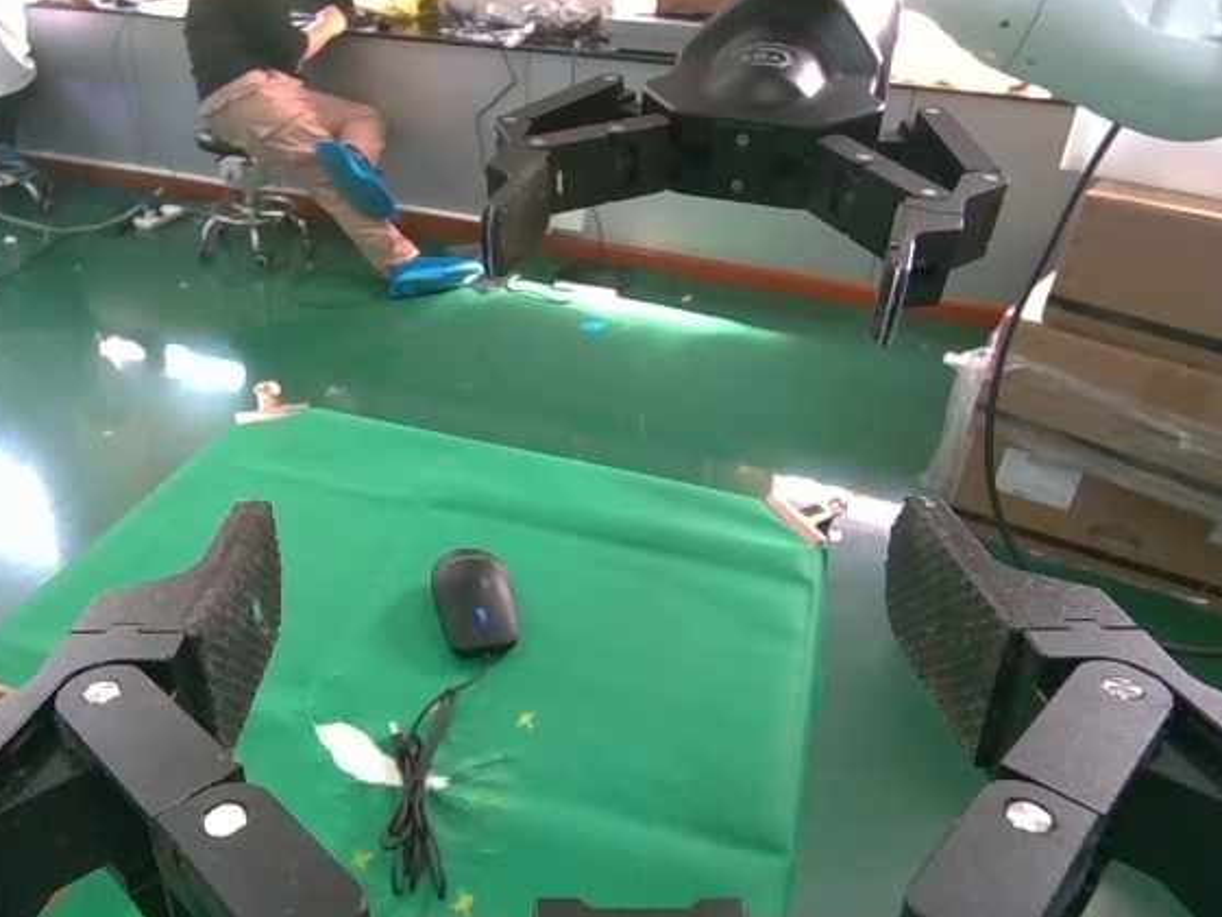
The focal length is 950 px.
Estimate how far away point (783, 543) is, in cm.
87.3
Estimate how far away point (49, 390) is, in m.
3.081
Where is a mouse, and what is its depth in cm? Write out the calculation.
Pixel: (475, 600)
Edge pixels: (435, 611), (514, 594)
Apparent span = √((514 - 435)² + (611 - 594)²) = 81 px
Real span ≈ 6.3 cm
Depth = focal length · real span / apparent span = 950 · 6.3 / 81 = 73.9 cm
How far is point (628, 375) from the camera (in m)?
3.127
